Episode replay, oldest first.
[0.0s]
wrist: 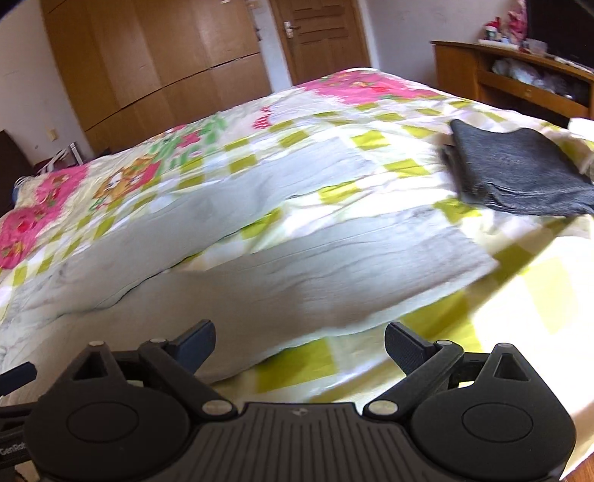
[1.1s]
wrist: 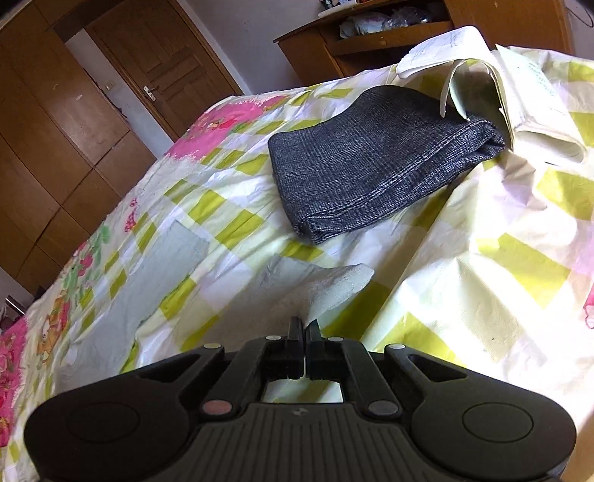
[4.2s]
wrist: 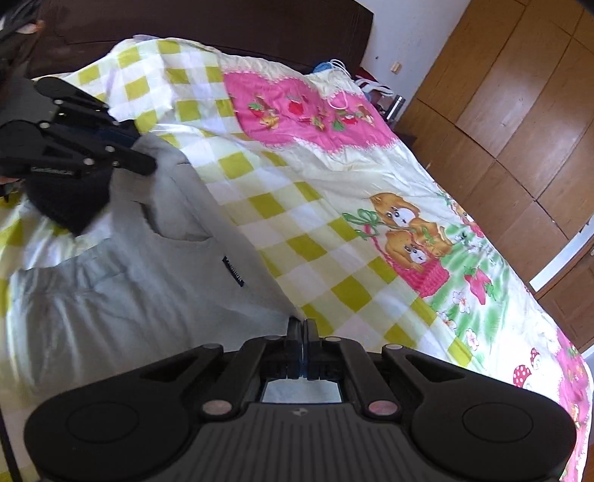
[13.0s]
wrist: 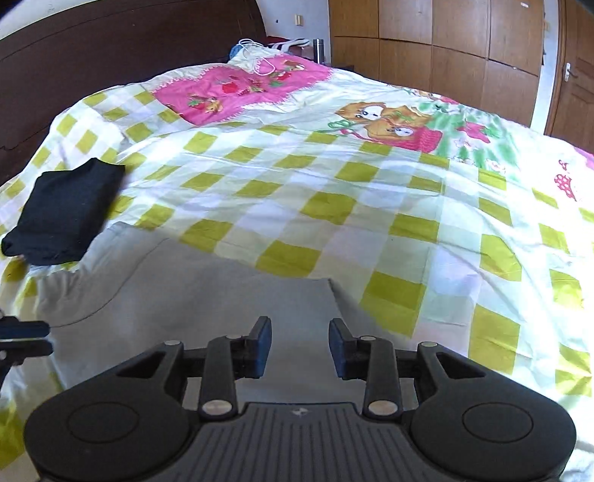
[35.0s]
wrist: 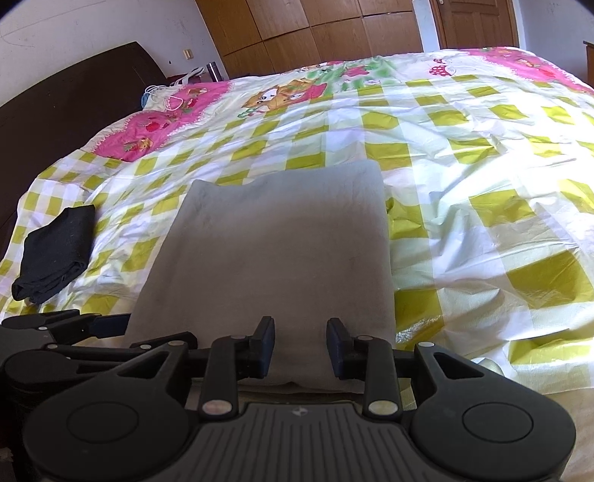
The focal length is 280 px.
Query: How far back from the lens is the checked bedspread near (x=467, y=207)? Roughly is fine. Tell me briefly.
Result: 0.23 metres, roughly.
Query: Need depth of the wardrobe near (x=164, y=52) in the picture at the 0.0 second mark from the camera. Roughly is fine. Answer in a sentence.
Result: The wardrobe near (x=164, y=52) in the picture at the 0.0 second mark sits about 1.70 metres away.
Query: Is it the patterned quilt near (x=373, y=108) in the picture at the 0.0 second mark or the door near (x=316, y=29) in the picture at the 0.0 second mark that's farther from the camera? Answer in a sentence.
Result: That's the door.
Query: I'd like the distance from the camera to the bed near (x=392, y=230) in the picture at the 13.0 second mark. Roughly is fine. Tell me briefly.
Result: Maybe 0.31 metres.
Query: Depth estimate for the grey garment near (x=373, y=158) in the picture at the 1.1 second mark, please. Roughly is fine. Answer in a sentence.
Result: The grey garment near (x=373, y=158) in the picture at the 1.1 second mark sits about 0.26 metres away.
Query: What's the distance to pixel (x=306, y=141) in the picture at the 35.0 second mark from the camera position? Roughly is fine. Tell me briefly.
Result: Roughly 0.41 metres from the viewpoint.
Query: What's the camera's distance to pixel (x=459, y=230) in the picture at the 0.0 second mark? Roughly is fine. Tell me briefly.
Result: About 0.26 metres from the camera.
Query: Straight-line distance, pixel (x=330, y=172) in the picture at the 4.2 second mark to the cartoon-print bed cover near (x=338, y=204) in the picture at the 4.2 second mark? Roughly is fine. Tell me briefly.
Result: Approximately 0.14 metres.
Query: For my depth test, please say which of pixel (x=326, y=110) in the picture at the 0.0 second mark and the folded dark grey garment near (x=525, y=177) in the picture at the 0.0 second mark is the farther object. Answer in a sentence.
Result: It's pixel (x=326, y=110) in the picture at the 0.0 second mark.
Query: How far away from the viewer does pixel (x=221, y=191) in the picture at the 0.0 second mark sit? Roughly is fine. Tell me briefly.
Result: Somewhere near 0.46 metres.
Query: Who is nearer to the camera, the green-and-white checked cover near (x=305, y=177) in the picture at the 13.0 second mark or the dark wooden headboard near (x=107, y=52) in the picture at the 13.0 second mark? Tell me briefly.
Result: Should be the green-and-white checked cover.
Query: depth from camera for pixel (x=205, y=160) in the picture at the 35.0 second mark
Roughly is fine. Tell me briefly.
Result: Maybe 0.51 metres.
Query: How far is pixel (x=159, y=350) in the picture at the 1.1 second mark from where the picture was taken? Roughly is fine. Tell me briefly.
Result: Maybe 0.27 metres.
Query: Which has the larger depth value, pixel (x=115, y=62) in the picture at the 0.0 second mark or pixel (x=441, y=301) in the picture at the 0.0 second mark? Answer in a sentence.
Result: I think pixel (x=115, y=62) in the picture at the 0.0 second mark.
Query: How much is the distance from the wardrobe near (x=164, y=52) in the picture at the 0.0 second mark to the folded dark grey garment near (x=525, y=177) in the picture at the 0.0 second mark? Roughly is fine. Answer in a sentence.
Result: It comes to 2.43 metres.
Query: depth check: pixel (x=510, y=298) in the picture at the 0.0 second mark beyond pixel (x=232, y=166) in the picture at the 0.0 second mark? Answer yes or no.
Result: No
